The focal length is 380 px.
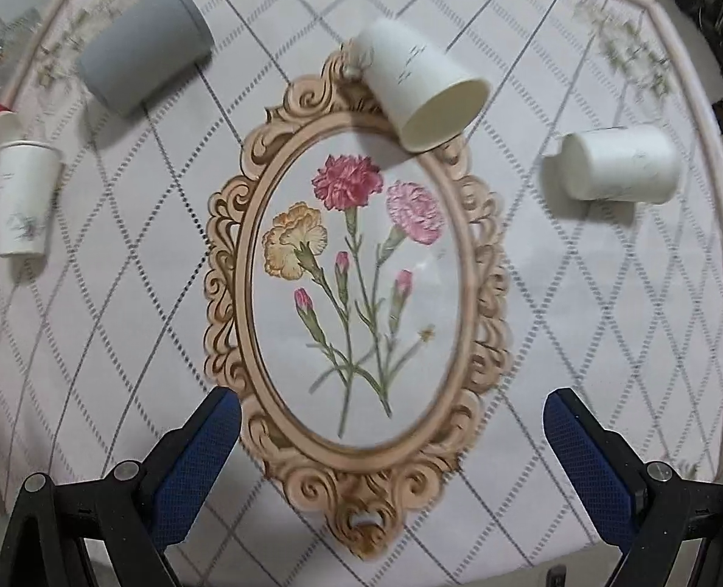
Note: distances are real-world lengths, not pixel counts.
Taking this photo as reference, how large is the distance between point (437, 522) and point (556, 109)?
0.357 meters

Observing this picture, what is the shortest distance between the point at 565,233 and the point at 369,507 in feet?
0.835

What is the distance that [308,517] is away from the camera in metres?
0.235

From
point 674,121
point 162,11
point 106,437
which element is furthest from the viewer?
point 674,121

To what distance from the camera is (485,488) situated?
242 millimetres

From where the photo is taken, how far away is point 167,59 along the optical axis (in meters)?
0.217

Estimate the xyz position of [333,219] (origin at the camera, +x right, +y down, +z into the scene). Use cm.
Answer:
(-1.9, -5.1, 25.4)

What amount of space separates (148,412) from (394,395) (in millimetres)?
182

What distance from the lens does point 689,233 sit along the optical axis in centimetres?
27.0

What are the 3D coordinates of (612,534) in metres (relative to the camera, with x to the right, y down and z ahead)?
(0.056, 0.057, 0.059)

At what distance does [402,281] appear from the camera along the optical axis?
25.2 centimetres

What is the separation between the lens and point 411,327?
0.819ft

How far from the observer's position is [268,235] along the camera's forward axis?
25.1 cm

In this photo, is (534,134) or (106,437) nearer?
(106,437)

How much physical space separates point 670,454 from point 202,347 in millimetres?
427

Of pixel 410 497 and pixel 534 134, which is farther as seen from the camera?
pixel 534 134

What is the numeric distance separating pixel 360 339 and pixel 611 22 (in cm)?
47.7

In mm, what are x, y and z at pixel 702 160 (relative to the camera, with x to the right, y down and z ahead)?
(394, -155, 281)

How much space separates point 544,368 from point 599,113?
9.75 inches

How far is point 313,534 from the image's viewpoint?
0.766 feet

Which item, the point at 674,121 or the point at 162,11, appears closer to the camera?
the point at 162,11

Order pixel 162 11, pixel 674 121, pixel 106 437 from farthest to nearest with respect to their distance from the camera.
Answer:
1. pixel 674 121
2. pixel 106 437
3. pixel 162 11

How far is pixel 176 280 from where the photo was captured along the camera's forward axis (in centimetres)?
24.6
